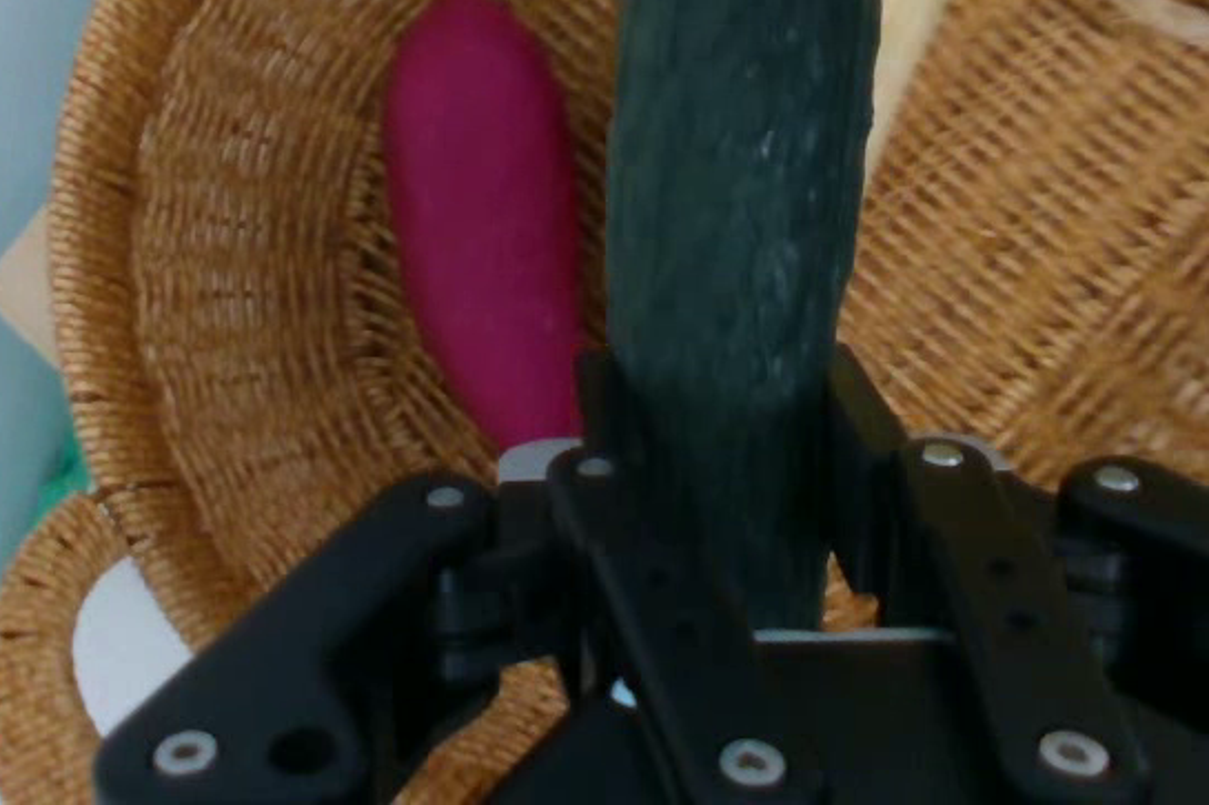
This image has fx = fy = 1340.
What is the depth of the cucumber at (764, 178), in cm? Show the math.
Physical size ≈ 3.3 cm
Edge pixels: (609, 170), (864, 184)
Size in the image = √((864 − 609)² + (184 − 170)²) = 255 px
Depth = focal length × physical size / size in the image = 1340 × 3.3 / 255 = 17.3 cm
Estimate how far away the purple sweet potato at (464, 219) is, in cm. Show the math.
Physical size ≈ 4.5 cm
Edge pixels: (390, 225), (578, 212)
Size in the image = √((578 − 390)² + (225 − 212)²) = 188 px
Depth = focal length × physical size / size in the image = 1340 × 4.5 / 188 = 32.1 cm
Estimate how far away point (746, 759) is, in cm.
9.3
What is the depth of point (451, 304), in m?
0.310
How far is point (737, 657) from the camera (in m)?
0.106
